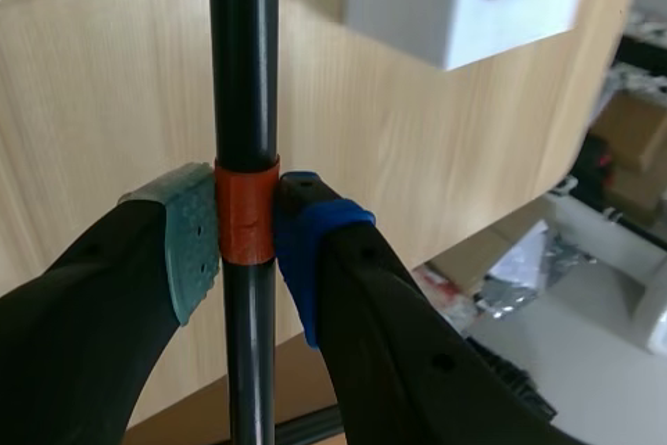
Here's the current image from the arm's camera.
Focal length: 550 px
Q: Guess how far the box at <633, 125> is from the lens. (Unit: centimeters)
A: Roughly 193.7 cm from the viewpoint.
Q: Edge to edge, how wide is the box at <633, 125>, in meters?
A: I'd put it at 0.223 m.
